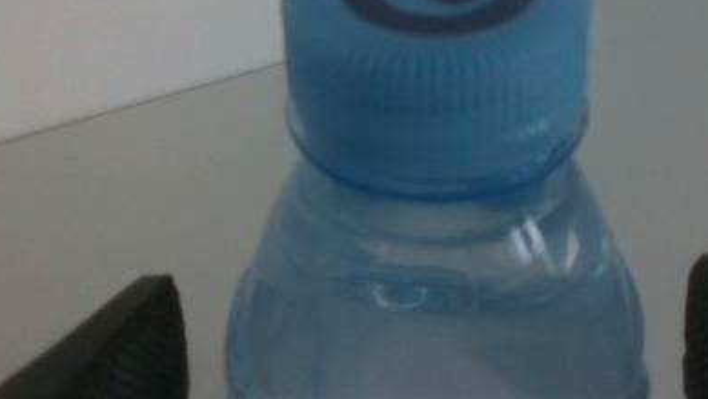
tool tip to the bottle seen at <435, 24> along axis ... 259mm
